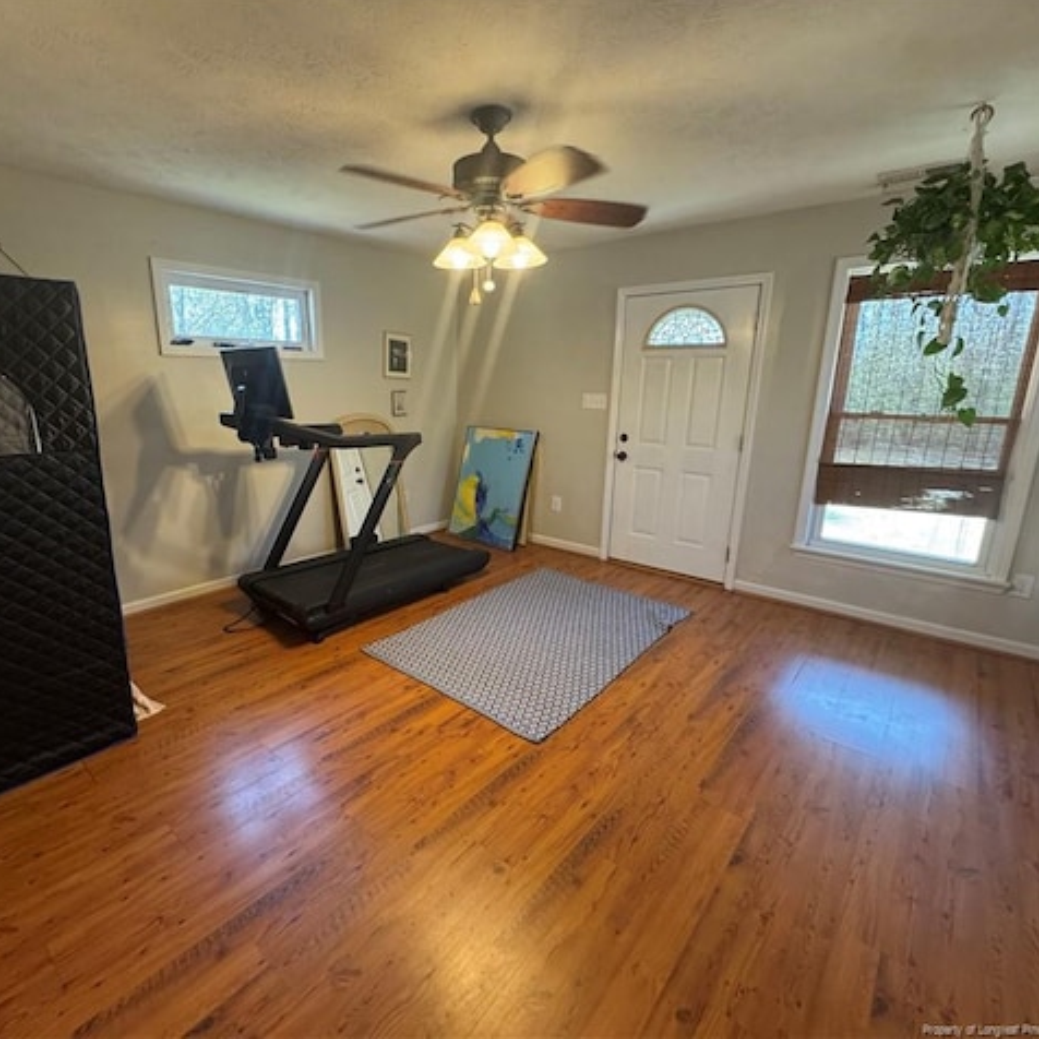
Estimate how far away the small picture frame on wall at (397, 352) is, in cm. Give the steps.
Endpoints: (397, 333), (397, 378)
Actual size ≈ 35.7 cm
Apparent size = 378 − 333 = 45 px
Focal length ≈ 560 px
Depth = focal length × actual size / apparent size = 560 × 35.7 / 45 = 444.3 cm
